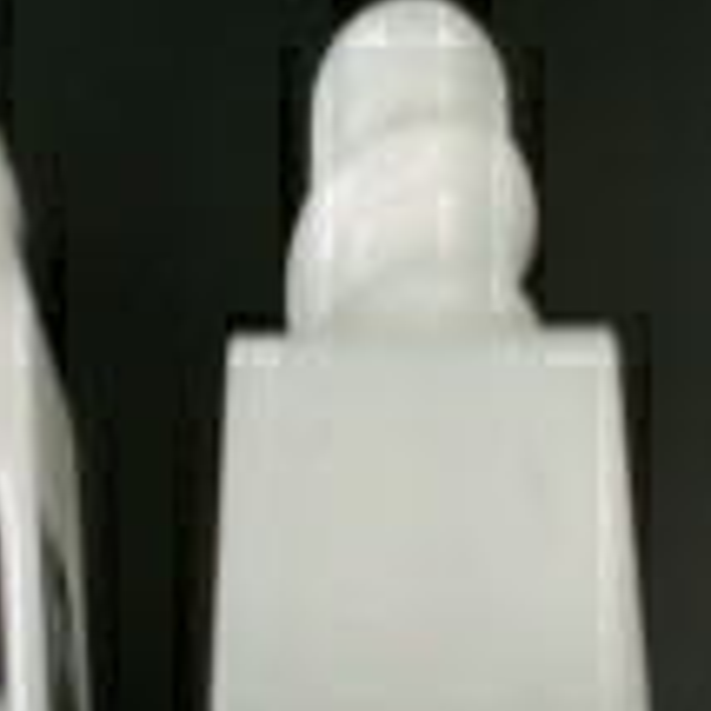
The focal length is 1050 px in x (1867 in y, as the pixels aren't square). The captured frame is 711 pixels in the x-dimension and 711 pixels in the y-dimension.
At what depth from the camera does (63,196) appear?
0.20 meters

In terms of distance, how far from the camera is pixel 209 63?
0.684 ft

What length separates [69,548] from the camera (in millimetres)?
172

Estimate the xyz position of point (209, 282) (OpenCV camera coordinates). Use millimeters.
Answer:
(-27, -8, 196)

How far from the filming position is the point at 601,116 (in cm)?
20.5

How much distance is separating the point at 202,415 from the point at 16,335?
40 mm

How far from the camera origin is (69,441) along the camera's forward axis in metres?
0.18

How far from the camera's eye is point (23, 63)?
208mm

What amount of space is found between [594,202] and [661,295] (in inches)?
0.62

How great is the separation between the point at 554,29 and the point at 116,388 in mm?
94

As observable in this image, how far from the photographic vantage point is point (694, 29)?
0.21 m

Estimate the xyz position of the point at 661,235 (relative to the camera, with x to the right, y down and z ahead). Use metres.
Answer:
(0.057, -0.013, 0.198)

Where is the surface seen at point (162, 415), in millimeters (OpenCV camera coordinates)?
(-35, 6, 189)

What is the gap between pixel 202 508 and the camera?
0.603ft

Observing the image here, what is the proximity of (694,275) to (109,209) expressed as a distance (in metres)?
0.11

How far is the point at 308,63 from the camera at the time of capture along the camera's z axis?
208mm
